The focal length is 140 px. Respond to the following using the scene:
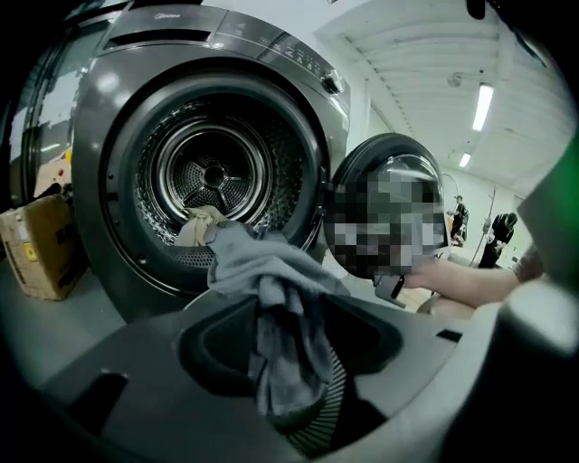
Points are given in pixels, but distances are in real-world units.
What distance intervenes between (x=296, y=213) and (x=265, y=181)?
40.5 cm

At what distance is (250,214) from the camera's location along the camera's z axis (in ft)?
2.374

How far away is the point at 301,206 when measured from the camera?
14.72 inches

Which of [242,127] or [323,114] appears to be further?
[242,127]

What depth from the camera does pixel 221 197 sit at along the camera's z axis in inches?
24.91

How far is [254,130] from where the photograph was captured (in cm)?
55.4

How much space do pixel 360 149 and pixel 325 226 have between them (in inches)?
8.58

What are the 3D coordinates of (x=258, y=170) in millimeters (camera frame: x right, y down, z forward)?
(-164, -316, 670)

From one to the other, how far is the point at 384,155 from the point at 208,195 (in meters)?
0.704

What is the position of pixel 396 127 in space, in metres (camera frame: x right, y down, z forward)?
(2.594, -2.496, 2.317)

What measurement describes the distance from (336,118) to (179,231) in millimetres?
723

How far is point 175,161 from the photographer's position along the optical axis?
45.3cm

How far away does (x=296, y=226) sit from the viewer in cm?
37.3

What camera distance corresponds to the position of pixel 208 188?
1.907ft

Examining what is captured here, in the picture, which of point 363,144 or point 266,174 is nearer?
point 363,144

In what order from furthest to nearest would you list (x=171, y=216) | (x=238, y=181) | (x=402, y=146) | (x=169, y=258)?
(x=238, y=181), (x=171, y=216), (x=402, y=146), (x=169, y=258)

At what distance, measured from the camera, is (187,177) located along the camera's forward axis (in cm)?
50.8

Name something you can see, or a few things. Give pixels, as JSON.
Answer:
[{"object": "grey garment", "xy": [280, 272]}]
